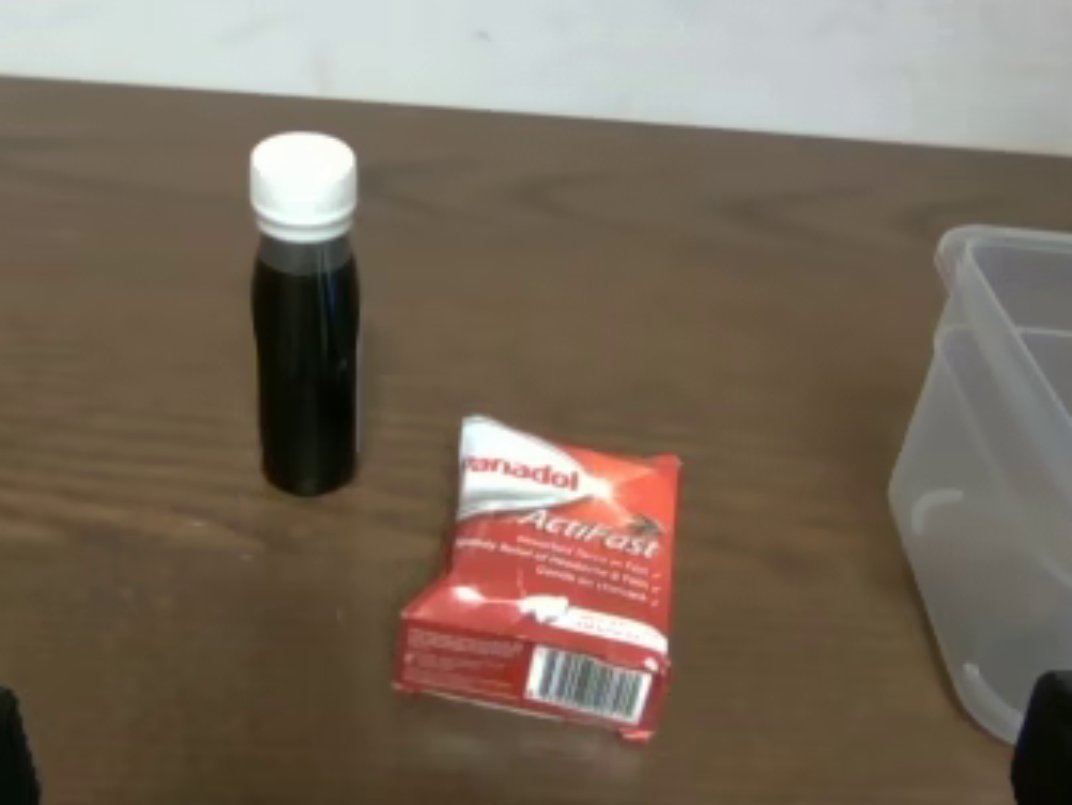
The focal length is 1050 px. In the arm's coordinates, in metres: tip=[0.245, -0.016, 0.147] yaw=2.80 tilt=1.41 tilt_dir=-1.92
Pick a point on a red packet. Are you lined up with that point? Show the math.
Red packet: pixel (547, 617)
Spot straight below the gripper: below the image
Gap right in the image ~ 0.027 m
Gap up in the image ~ 0.122 m
Image right, in the arm's axes = (cos(yaw), sin(yaw)) = (cos(2.80), sin(2.80)) = (-0.942, 0.335)
Image up, in the arm's axes = (-sin(yaw), cos(yaw)) = (-0.335, -0.942)
Move = gap right * image right + gap up * image up = 0.027 * (-0.942, 0.335) + 0.122 * (-0.335, -0.942) = (-0.066, -0.106) m
Goal = tip + move = (0.245, -0.016) + (-0.066, -0.106) = (0.179, -0.122) m
Distance to move = sqrt((-0.066)**2 + (-0.106)**2) = 0.125 m
Lined up (within 0.02 m)? 0.125 >= 0.02, so no
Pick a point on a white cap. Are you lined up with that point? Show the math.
White cap: pixel (303, 184)
Spot straight below the gripper: below the image
Gap right in the image ~ -0.049 m
Gap up in the image ~ 0.203 m
Image right, in the arm's axes = (cos(yaw), sin(yaw)) = (cos(2.80), sin(2.80)) = (-0.942, 0.335)
Image up, in the arm's axes = (-sin(yaw), cos(yaw)) = (-0.335, -0.942)
Move = gap right * image right + gap up * image up = -0.049 * (-0.942, 0.335) + 0.203 * (-0.335, -0.942) = (-0.022, -0.208) m
Goal = tip + move = (0.245, -0.016) + (-0.022, -0.208) = (0.223, -0.224) m
Distance to move = sqrt((-0.022)**2 + (-0.208)**2) = 0.209 m
Lined up (within 0.02 m)? 0.209 >= 0.02, so no
